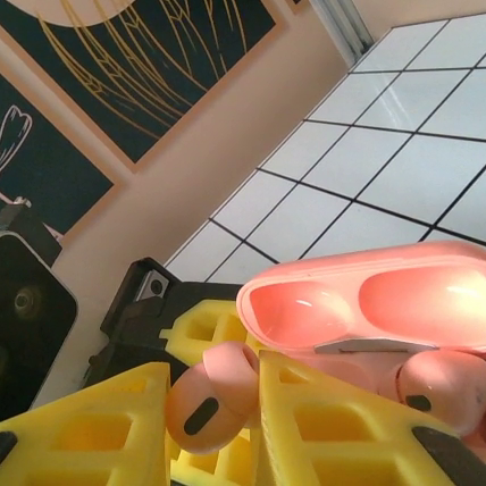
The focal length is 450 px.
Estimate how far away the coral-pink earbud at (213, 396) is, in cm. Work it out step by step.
Real size ≈ 1.4 cm
Endpoints: (191, 368), (240, 429)
Apparent size = √((240 − 191)² + (429 − 368)²) = 78 px
Distance = focal length × real size / apparent size = 450 × 1.4 / 78 = 8.1 cm
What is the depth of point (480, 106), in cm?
43.8
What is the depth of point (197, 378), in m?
0.086
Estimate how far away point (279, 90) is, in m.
0.719
